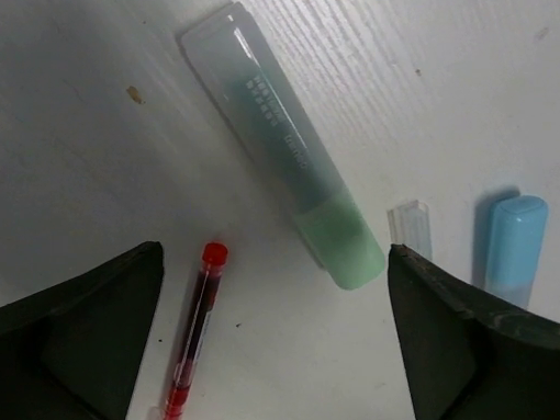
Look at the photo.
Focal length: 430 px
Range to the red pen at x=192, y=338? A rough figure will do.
0.19 m.

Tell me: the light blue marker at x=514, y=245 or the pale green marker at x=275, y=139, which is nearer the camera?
The pale green marker.

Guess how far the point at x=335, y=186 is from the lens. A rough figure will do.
0.16 m.

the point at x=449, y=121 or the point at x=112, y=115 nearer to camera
The point at x=112, y=115.

